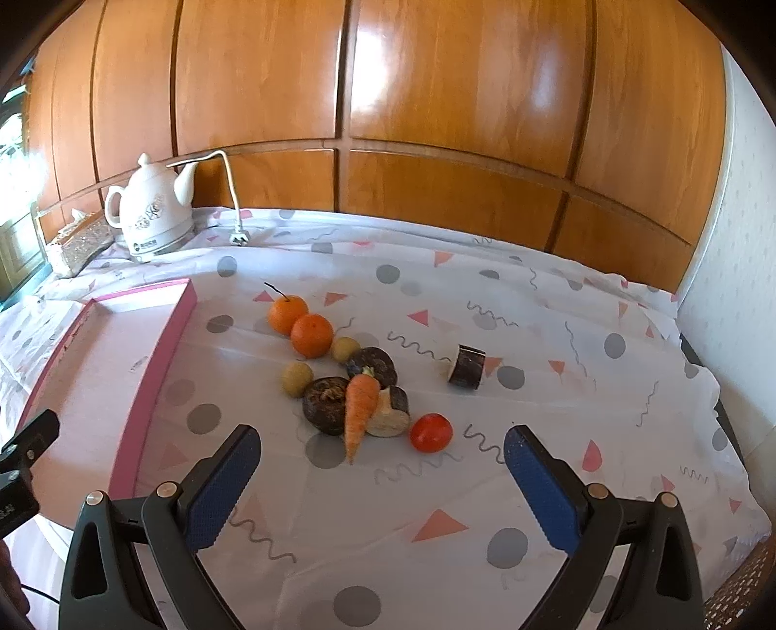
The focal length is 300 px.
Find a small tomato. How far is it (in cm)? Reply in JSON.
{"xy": [430, 433], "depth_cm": 20.0}
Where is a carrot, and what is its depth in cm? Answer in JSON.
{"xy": [360, 412], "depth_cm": 19.5}
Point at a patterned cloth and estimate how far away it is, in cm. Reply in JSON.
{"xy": [485, 485], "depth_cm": 18.7}
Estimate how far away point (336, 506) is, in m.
0.17
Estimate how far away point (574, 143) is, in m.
0.33
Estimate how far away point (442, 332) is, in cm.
31.7
